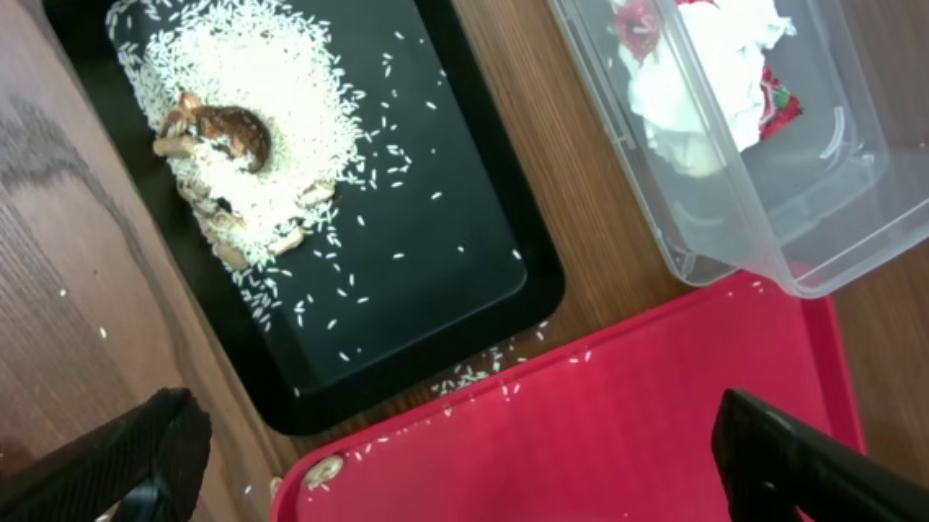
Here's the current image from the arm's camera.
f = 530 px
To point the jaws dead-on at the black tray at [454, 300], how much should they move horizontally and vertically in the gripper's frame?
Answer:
Go 0.004 m to the left and 0.118 m down.
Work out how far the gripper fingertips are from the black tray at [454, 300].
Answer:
Estimated at 0.245 m.
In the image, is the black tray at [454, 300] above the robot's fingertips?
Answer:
Yes.
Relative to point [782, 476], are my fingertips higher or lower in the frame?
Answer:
The fingertips are higher in the frame.
